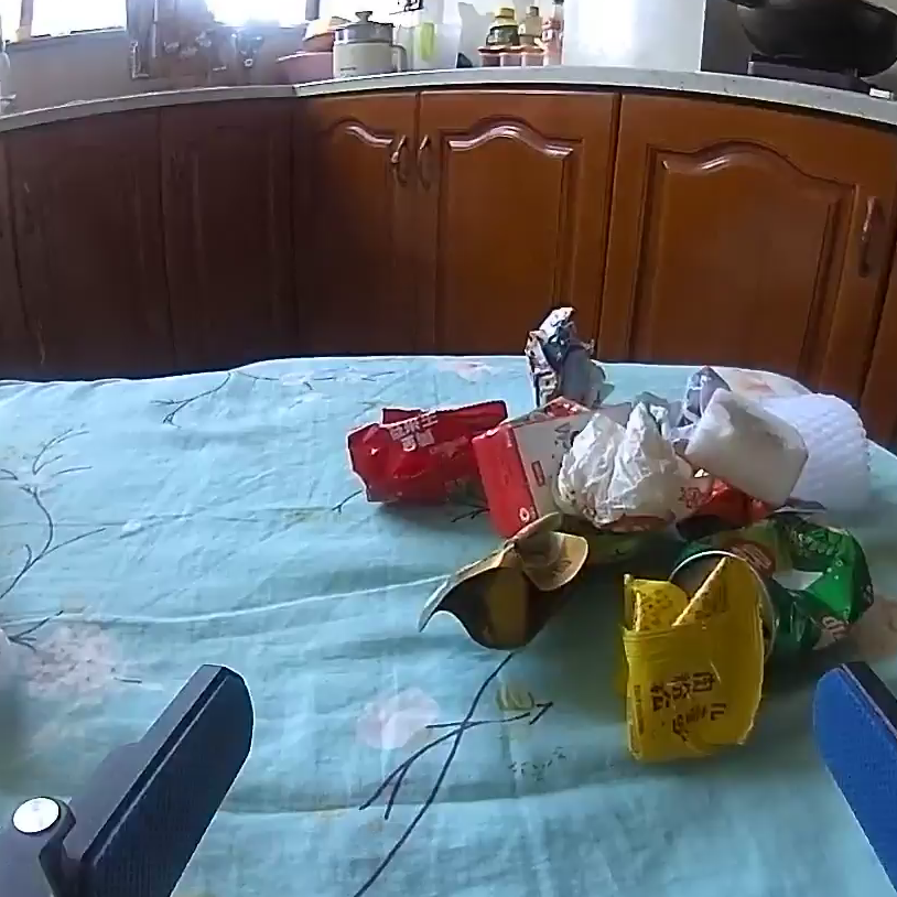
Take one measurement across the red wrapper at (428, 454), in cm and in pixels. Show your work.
True size ≈ 5.2 cm
Edges: (426, 412), (432, 502)
Size in pixels = √((432 - 426)² + (502 - 412)²) = 90 px
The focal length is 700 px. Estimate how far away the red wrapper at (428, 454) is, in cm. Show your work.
Distance from the camera = focal length × true size / size in pixels = 700 × 5.2 / 90 = 40.4 cm
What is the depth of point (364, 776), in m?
0.231
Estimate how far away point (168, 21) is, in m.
1.358
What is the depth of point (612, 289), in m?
1.117
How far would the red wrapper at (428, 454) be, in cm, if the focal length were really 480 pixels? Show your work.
Distance from the camera = focal length × true size / size in pixels = 480 × 5.2 / 90 = 27.7 cm
